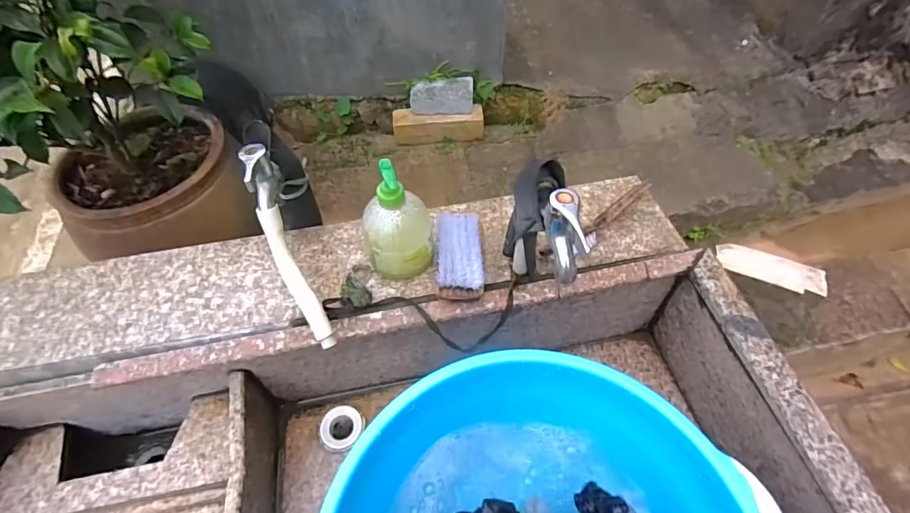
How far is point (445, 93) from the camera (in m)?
1.318
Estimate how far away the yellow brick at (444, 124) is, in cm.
137.7
